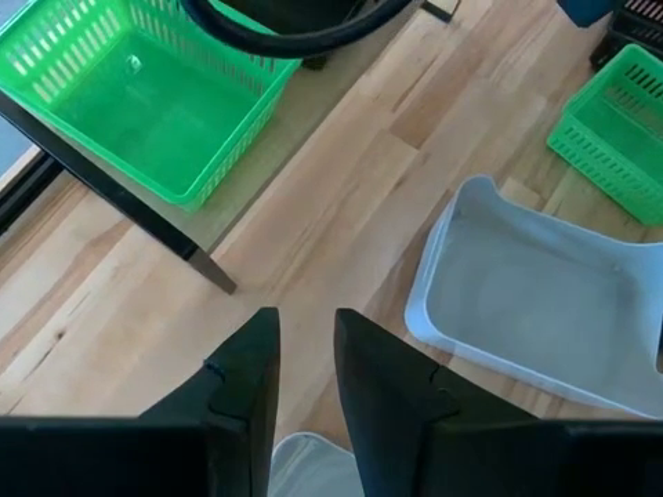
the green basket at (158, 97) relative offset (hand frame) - 93 mm left; 51 mm up; 238 mm forward
